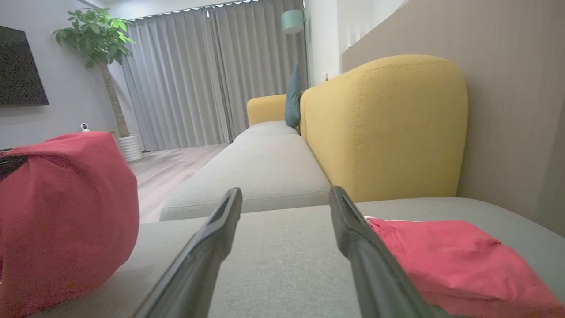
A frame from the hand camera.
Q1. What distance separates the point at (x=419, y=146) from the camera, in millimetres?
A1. 530

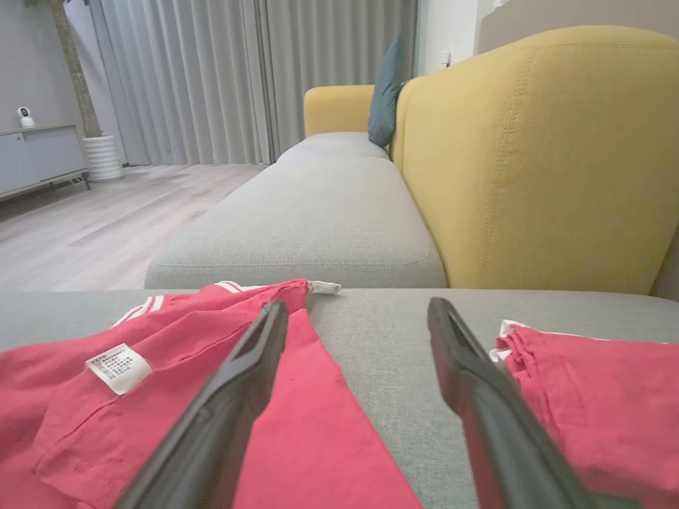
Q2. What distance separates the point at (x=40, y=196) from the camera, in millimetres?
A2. 2724

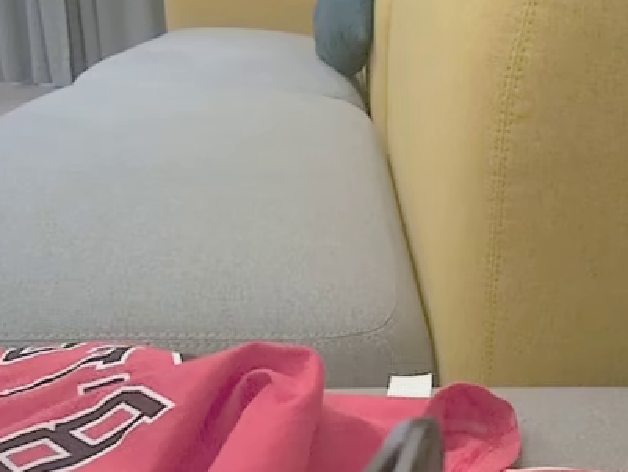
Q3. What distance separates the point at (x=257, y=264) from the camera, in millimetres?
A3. 723

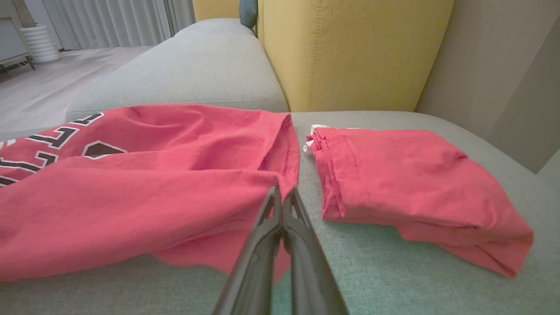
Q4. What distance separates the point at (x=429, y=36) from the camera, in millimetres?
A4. 429

